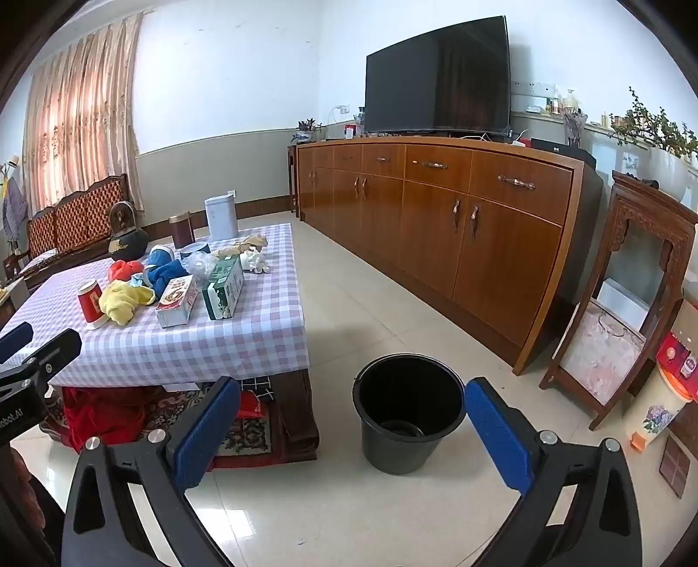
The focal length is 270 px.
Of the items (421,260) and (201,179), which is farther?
(201,179)

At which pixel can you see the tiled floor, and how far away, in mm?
[349, 514], 481 mm

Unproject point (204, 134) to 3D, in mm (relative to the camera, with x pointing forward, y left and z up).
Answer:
(2086, 1540, 1733)

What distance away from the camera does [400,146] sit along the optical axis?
3.582 feet

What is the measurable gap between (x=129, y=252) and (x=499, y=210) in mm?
1192

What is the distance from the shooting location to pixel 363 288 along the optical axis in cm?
139.5

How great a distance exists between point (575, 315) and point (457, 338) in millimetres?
513

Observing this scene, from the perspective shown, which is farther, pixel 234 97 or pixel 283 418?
pixel 234 97

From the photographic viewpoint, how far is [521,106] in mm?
813

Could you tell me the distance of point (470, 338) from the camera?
3.432 ft

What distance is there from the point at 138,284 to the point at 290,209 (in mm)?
2734

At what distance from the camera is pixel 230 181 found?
2.477 m

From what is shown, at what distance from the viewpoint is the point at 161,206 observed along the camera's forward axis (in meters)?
2.202

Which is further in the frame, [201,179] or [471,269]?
[201,179]

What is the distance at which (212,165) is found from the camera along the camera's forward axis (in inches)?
90.15

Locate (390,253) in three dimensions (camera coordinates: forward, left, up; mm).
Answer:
(1423, -205, 258)

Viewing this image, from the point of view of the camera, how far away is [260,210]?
110.65 inches

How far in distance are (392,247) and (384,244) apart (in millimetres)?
70
